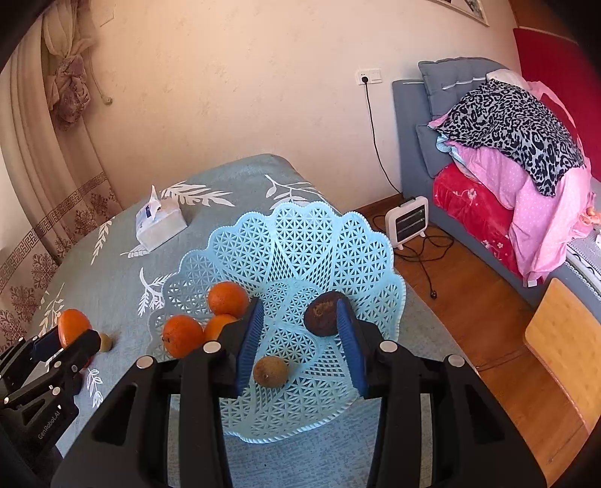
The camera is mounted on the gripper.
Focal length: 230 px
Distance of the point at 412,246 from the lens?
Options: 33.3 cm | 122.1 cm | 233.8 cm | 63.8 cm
122.1 cm
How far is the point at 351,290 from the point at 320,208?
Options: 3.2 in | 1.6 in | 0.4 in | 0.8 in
3.2 in
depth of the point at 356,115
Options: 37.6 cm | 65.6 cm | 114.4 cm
114.4 cm
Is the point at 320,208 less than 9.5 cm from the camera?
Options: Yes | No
No
